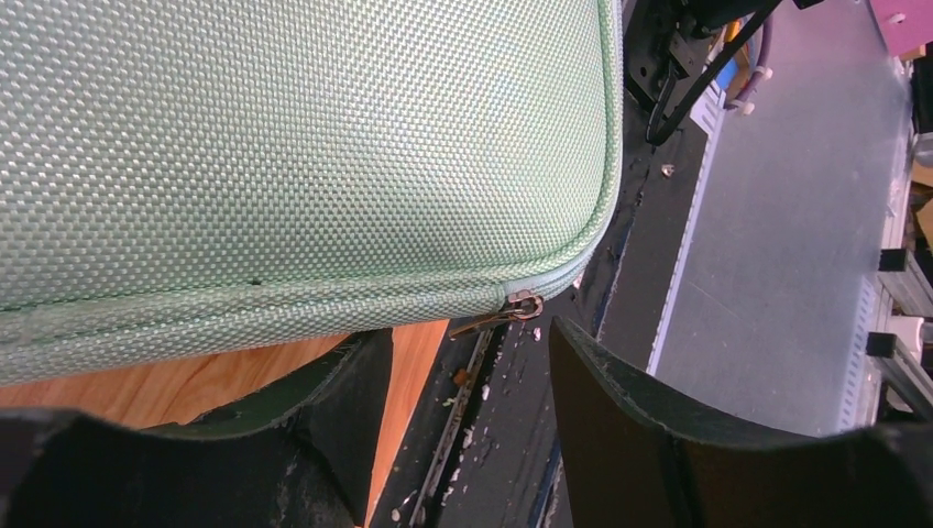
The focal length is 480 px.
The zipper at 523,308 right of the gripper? yes
